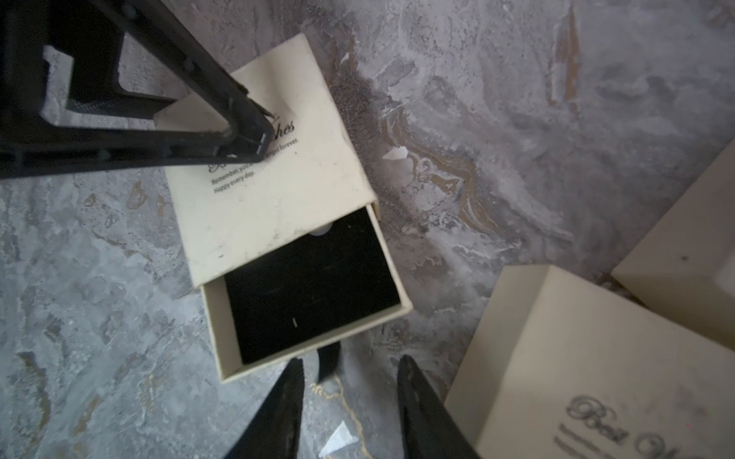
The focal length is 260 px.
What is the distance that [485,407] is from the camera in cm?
8.3

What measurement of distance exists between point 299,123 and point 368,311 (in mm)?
83

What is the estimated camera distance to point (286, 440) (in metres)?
0.07

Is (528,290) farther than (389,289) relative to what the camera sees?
No

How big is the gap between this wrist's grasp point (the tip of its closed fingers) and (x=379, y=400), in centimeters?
3.5

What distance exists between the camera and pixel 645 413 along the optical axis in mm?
74

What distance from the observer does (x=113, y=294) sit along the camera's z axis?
14.7 centimetres

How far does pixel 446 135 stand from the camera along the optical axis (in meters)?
0.13

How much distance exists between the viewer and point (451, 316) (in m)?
0.12

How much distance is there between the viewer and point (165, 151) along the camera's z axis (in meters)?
0.08

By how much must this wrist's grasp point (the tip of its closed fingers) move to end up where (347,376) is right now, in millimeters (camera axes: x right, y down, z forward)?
(-3, 16, 26)

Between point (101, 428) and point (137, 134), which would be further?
point (101, 428)

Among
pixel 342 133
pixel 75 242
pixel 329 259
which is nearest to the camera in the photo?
pixel 342 133

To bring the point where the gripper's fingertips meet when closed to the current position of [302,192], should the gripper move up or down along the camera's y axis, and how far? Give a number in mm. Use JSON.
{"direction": "up", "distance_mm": 64}

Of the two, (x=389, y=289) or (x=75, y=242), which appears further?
(x=75, y=242)

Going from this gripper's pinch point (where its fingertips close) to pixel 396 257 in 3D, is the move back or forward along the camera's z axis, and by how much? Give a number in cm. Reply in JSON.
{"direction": "forward", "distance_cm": 3.1}

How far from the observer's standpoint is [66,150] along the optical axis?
0.06 m

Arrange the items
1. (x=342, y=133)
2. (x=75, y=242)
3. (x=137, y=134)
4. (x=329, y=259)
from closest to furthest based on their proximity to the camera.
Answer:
(x=137, y=134)
(x=342, y=133)
(x=329, y=259)
(x=75, y=242)

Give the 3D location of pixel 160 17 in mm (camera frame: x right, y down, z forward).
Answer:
(-51, -52, 68)

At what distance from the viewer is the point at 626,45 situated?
0.410 ft

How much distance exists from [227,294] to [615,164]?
0.628 feet

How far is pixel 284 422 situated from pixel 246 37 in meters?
0.19

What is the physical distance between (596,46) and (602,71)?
0.01 meters

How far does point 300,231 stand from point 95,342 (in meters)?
0.14

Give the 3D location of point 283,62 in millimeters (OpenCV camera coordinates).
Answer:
(-31, -70, 117)

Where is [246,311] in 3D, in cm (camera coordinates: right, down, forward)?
(-5.2, 3.9, 12.6)

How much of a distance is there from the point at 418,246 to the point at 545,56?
0.11 m
